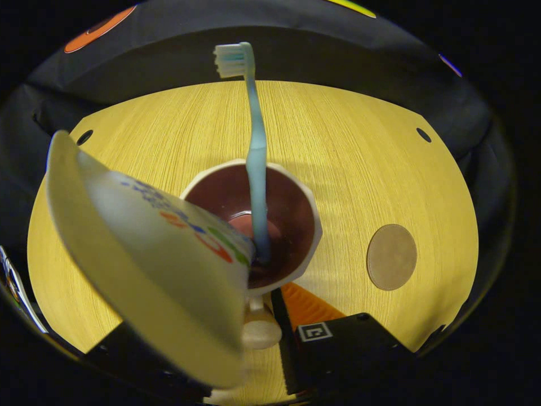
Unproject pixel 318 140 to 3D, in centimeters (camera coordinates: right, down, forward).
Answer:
(7.7, -11.1, 26.1)

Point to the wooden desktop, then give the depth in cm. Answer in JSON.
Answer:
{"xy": [354, 146], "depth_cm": 26.5}

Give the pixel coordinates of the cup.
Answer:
[307,203]

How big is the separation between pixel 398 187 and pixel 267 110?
0.886 ft

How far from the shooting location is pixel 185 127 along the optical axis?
0.256m

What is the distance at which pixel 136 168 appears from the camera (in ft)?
0.714

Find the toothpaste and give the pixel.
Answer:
[141, 264]

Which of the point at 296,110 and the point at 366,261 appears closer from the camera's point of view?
the point at 366,261

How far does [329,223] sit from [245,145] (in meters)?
0.166

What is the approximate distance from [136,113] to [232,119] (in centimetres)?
24.3

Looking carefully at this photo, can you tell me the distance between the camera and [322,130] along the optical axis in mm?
271

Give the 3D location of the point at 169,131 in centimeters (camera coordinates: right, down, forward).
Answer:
(-16.9, -14.3, 25.2)

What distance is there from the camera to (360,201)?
0.224m

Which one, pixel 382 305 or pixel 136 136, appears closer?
pixel 382 305

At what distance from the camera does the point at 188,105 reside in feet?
0.927

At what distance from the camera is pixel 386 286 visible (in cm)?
17.8

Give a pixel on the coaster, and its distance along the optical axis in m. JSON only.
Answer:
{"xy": [391, 256], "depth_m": 0.195}

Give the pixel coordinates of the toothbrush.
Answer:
(255,164)

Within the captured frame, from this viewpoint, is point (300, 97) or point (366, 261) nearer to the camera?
point (366, 261)

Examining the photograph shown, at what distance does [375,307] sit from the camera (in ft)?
0.551

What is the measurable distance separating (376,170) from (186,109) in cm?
36.0

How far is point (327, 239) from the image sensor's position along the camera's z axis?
0.655 ft
